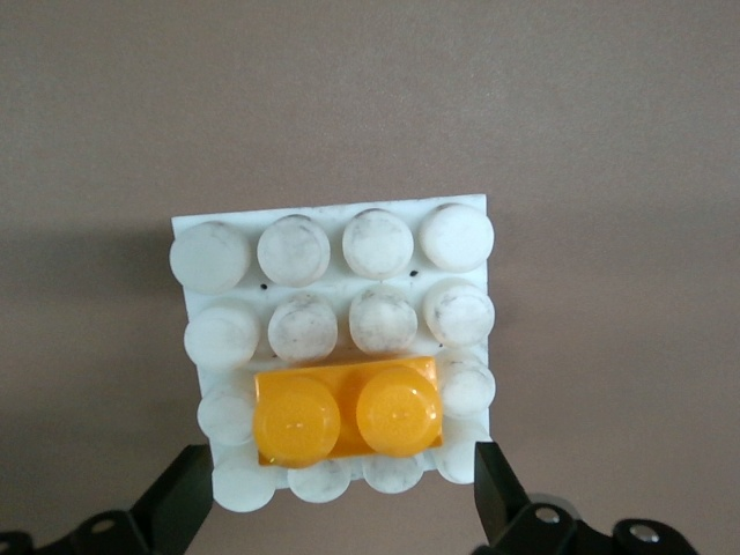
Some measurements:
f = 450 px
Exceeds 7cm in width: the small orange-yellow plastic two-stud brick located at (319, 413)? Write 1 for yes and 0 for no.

0

